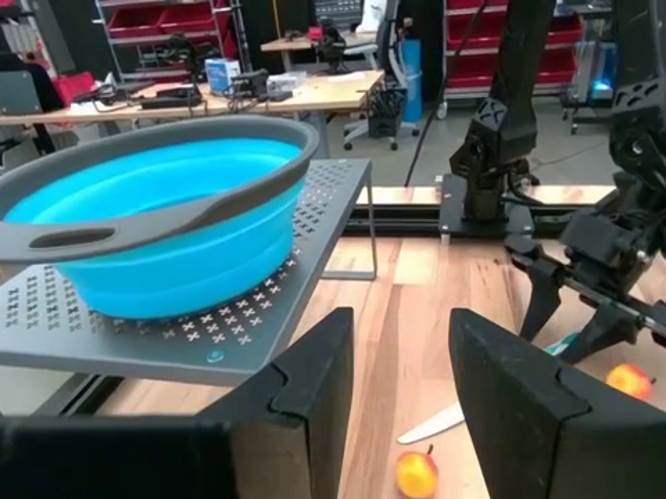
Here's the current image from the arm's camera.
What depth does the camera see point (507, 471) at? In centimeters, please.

7.3 cm from the camera.

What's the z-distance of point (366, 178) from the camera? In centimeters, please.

Point (366, 178) sits about 46.8 cm away.

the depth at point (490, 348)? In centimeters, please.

Point (490, 348) sits about 7.9 cm away.

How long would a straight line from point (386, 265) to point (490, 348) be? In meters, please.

approx 0.507 m

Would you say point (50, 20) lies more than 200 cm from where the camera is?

Yes.

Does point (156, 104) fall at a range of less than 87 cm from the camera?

No.

